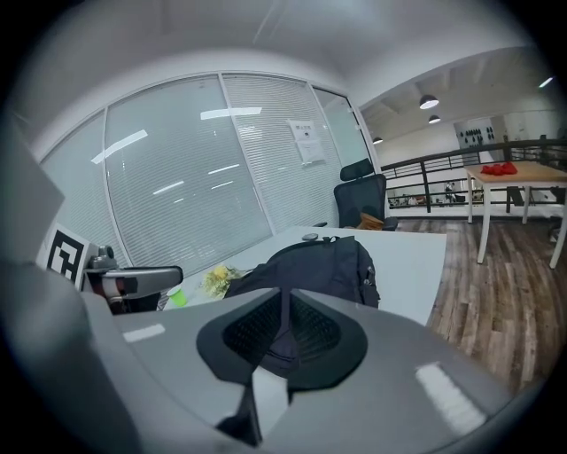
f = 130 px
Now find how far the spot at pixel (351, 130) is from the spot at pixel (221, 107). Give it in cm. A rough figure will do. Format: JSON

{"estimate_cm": 180}

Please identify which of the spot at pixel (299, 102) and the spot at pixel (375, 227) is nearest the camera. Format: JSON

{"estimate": "spot at pixel (375, 227)"}

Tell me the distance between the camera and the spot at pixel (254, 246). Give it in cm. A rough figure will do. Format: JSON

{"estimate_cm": 98}

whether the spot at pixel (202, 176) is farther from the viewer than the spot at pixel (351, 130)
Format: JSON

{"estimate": false}

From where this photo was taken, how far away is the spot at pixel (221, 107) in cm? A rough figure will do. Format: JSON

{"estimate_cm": 84}

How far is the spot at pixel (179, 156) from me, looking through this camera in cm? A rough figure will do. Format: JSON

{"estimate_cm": 74}

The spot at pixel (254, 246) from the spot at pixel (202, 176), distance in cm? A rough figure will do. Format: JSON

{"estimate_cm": 64}

